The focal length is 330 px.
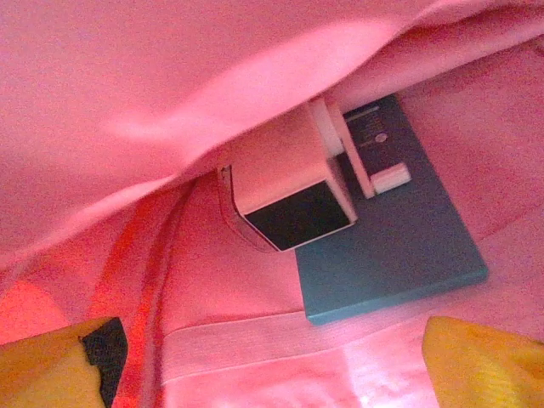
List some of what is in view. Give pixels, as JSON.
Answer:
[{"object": "teal book", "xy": [399, 246]}, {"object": "pink block", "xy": [285, 174]}]

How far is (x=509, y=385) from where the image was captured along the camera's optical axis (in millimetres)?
61

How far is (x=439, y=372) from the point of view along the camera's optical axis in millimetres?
86

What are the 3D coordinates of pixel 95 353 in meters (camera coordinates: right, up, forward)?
(-0.043, -0.036, 0.080)

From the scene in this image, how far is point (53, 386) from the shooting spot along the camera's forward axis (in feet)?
0.21

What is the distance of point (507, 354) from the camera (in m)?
0.07

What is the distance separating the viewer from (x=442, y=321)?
0.277 feet

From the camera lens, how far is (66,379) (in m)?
0.07

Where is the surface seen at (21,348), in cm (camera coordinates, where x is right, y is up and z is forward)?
(-5.6, -3.2, 7.3)

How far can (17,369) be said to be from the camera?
0.223ft

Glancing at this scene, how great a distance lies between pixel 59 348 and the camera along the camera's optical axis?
0.238ft
